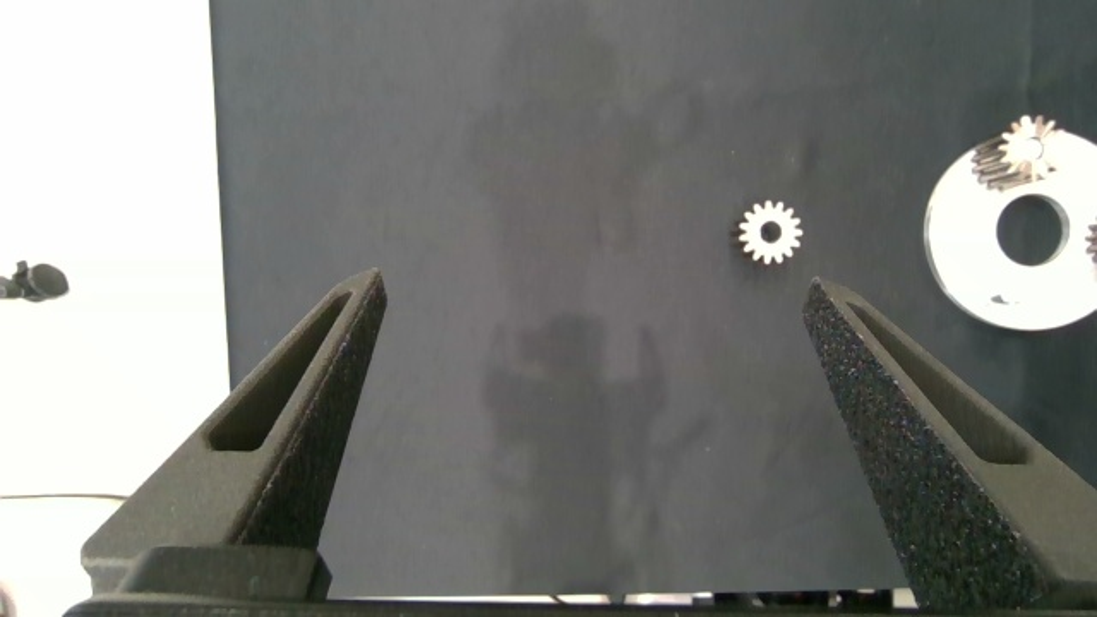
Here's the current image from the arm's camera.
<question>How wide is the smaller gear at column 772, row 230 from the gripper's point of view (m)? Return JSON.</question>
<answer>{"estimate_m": 0.040}</answer>
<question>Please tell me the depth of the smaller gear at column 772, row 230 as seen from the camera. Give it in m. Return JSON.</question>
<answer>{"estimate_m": 0.384}</answer>
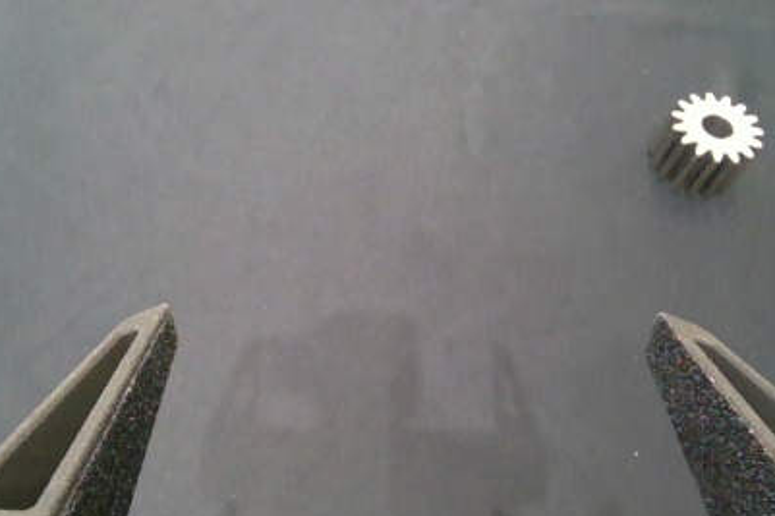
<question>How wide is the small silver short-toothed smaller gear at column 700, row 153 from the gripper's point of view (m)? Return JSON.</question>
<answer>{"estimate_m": 0.039}</answer>
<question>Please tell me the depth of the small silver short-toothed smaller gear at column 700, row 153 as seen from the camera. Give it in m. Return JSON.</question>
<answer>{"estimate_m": 0.282}</answer>
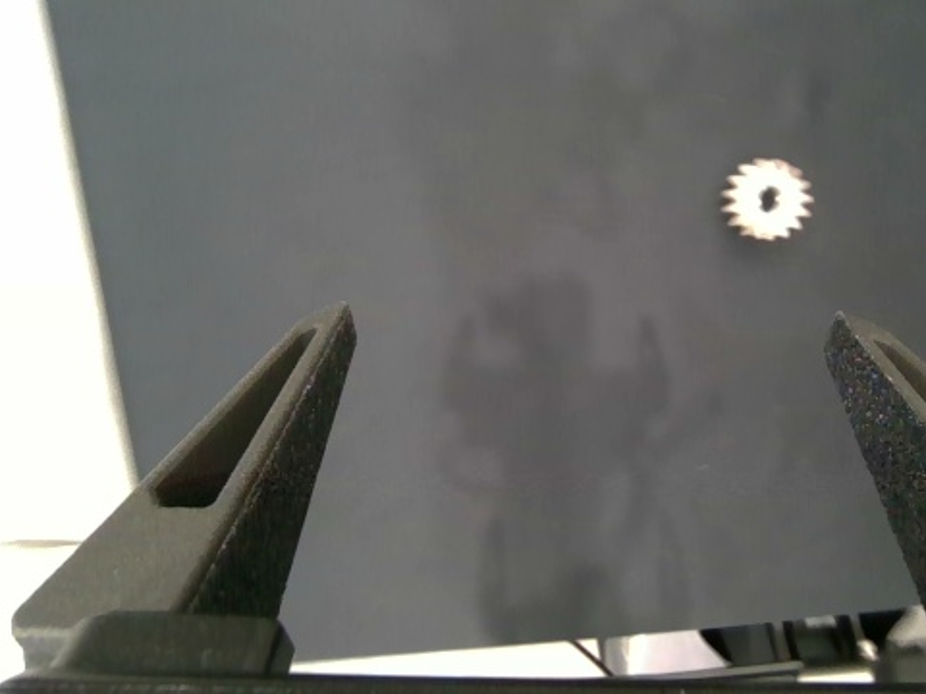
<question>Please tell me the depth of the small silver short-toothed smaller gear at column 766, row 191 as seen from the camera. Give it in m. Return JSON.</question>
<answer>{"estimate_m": 0.341}</answer>
